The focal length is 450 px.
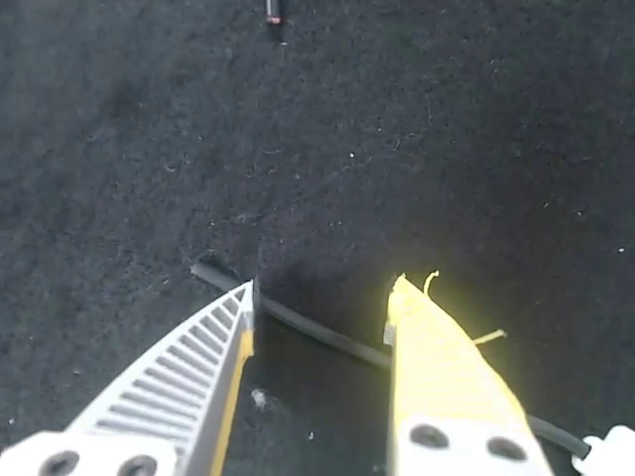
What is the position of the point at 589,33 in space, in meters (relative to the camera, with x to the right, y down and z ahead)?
(0.087, -0.061, 0.139)

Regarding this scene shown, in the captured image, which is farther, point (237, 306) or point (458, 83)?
point (458, 83)

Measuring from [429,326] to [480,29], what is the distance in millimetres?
91

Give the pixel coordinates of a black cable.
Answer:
(327, 339)

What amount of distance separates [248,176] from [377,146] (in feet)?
0.13

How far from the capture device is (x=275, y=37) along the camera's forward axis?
13.0cm

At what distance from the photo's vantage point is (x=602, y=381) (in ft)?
0.46

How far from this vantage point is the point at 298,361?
132 mm

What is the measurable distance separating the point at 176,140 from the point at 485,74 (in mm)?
93

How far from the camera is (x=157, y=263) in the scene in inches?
5.07

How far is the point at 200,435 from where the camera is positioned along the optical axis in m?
0.07

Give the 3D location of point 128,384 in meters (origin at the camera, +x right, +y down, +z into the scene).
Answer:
(-0.033, 0.028, 0.084)

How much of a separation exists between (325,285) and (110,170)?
0.07 metres

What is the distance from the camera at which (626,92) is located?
14.0cm

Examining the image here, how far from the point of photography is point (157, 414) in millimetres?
78

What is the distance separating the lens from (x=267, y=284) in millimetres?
131

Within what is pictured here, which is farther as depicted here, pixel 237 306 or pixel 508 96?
pixel 508 96
